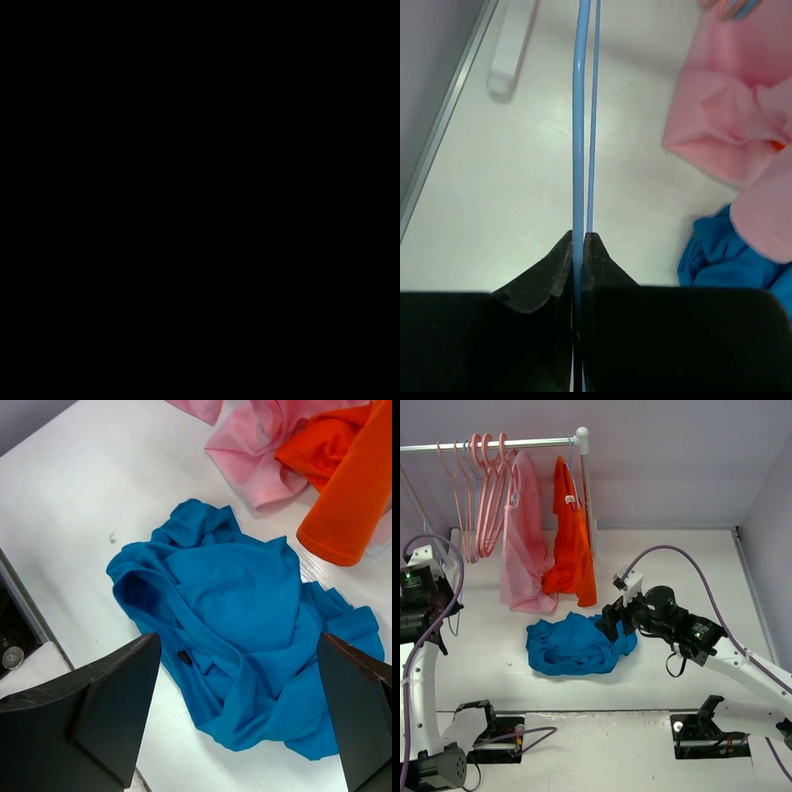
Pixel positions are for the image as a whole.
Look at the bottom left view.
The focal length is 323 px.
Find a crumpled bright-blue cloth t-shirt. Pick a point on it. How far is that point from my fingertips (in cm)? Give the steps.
Where the fingertips would meet: pixel (237, 639), depth ≈ 14.9 cm
Crumpled bright-blue cloth t-shirt: pixel (232, 588), depth ≈ 35.5 cm
Forward = object depth - fingertip depth = 35.5 - 14.9 = 20.6 cm
Right of the fingertips ≈ -0.5 cm
Down from the fingertips ≈ -2.8 cm
Distance = √(forward² + right² + down²) = √(20.6² + (-0.5)² + (-2.8)²) = 20.8 cm
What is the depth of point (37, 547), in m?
0.475
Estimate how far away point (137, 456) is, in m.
0.505
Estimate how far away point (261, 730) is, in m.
0.268
